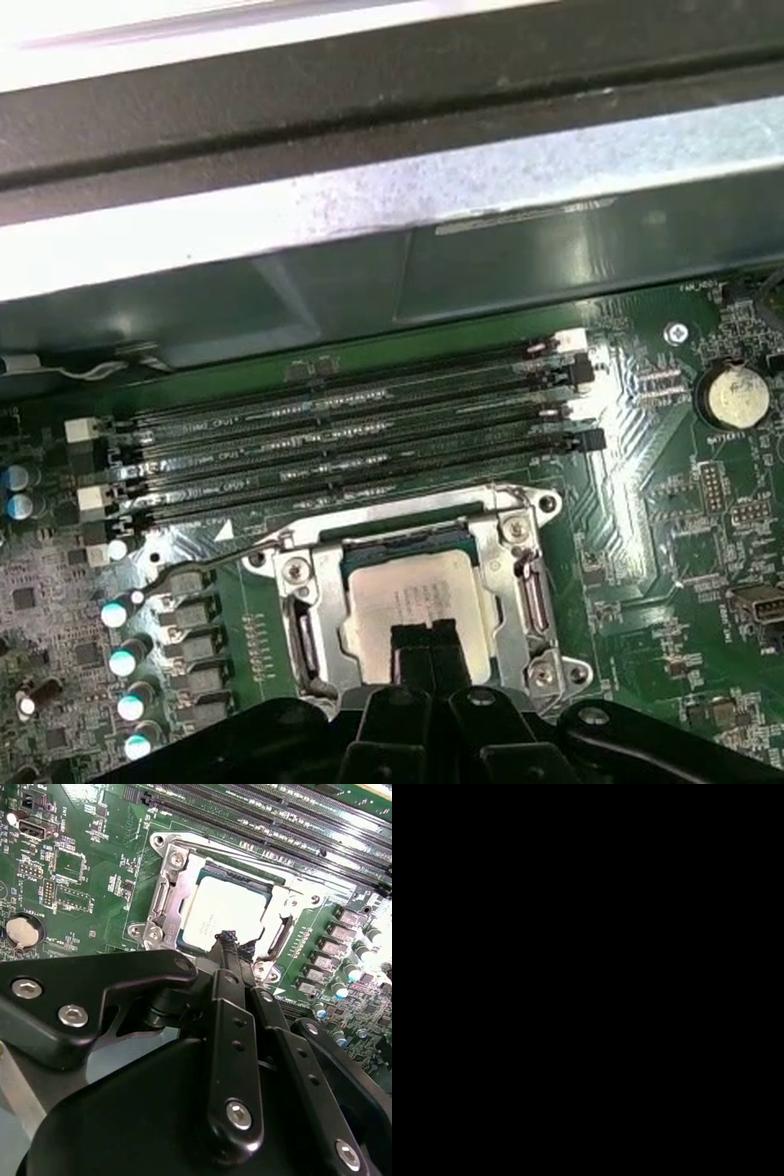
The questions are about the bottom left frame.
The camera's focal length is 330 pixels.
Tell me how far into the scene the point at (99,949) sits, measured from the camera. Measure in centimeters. Roughly 21.1 centimetres from the viewpoint.
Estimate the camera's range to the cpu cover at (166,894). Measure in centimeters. Estimated at 18.3 centimetres.
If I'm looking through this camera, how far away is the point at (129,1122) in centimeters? Its depth is about 6.0 centimetres.
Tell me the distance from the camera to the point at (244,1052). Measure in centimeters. About 8.1 centimetres from the camera.
